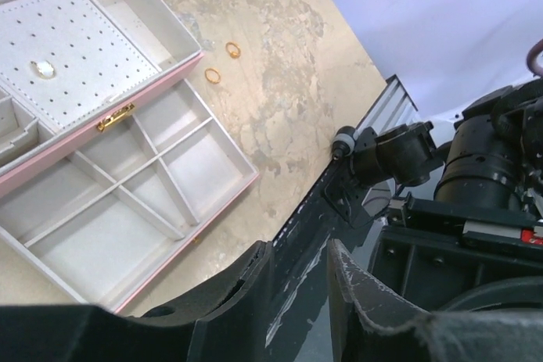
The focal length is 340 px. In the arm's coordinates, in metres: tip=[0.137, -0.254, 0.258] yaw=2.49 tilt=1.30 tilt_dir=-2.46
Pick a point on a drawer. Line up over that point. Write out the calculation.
Drawer: at (106, 215)
Where the gripper would land: (143, 289)
Error right in the image ≈ -0.047 m
Error up in the image ≈ 0.062 m
Image right, in the arm's axes = (cos(yaw), sin(yaw)) = (cos(2.49), sin(2.49)) = (-0.795, 0.606)
Image up, in the arm's axes = (-sin(yaw), cos(yaw)) = (-0.606, -0.795)
Move = error right * image right + error up * image up = -0.047 * (-0.795, 0.606) + 0.062 * (-0.606, -0.795) = (0.000, -0.078) m
New position = tip + move = (0.137, -0.254) + (0.000, -0.078) = (0.137, -0.332) m
Distance to move = sqrt(0.000^2 + (-0.078)^2) = 0.078 m
Lined up to begin with (within 0.02 m)? 0.078 >= 0.02, so no
